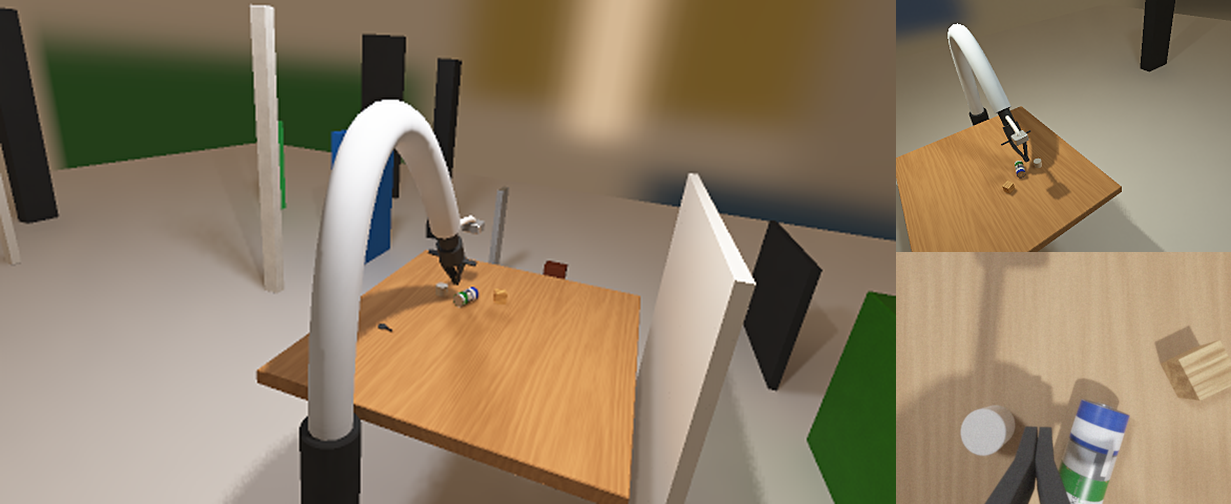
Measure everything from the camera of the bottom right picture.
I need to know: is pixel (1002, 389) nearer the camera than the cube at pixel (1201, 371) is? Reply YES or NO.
NO.
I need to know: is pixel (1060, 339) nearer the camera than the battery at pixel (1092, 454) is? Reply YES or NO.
NO.
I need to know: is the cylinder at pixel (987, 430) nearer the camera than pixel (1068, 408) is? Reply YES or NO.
YES.
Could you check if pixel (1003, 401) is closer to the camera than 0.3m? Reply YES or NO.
YES.
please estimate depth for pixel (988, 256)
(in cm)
Approx. 17.2cm.
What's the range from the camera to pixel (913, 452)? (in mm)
Approx. 169mm.
